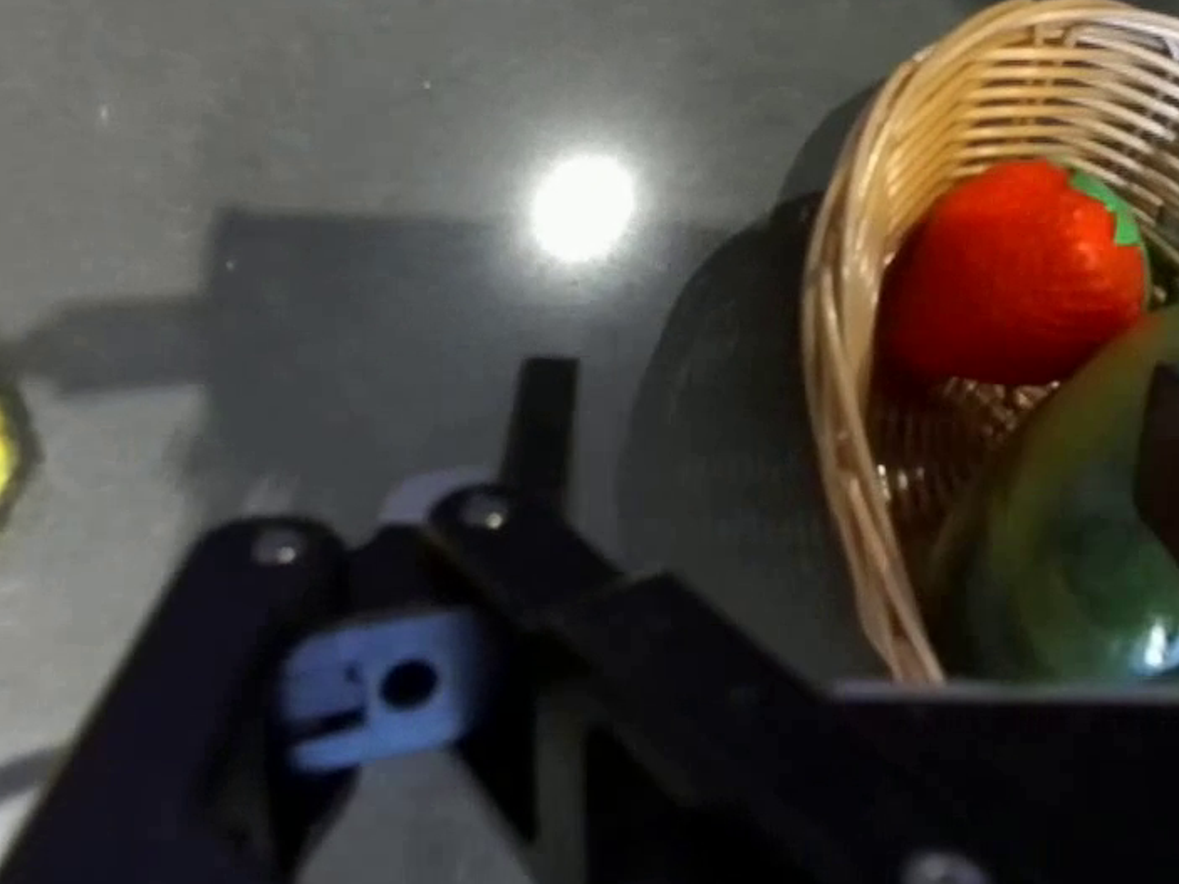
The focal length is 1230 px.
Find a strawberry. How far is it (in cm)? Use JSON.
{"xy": [1013, 292], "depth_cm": 22.9}
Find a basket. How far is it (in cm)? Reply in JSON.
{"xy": [1072, 78], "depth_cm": 25.0}
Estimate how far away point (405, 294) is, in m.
0.239
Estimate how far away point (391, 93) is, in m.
0.250
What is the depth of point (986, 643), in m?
0.191
